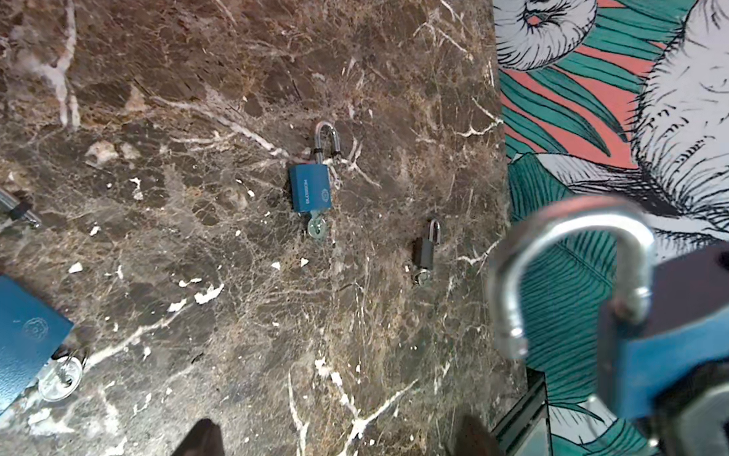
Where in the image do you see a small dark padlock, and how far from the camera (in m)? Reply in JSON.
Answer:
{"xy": [426, 254], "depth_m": 0.464}

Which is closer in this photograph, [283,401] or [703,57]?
[283,401]

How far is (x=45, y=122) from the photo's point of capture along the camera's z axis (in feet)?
0.65

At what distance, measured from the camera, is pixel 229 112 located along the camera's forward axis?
0.932 ft

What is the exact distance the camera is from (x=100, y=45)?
0.22 meters

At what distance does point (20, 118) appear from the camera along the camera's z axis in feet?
0.63

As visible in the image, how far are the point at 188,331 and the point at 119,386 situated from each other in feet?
0.15

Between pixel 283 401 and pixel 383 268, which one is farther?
pixel 383 268

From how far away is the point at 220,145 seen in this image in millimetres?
278

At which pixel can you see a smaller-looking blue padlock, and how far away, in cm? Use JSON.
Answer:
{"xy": [309, 189], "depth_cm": 32.3}

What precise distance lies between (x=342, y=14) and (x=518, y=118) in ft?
1.54

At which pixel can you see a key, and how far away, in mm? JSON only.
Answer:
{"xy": [60, 377], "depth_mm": 198}

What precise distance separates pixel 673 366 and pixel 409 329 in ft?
1.16

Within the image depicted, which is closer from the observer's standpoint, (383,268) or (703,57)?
(383,268)

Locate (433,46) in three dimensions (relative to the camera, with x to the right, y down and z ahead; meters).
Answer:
(0.085, -0.216, 0.520)

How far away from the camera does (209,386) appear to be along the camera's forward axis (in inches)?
10.50

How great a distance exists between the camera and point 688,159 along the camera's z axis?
2.009 ft

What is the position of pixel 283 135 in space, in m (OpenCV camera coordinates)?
(-0.065, -0.070, 0.322)

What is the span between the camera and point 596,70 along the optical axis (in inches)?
26.44

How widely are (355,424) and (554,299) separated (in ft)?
1.60
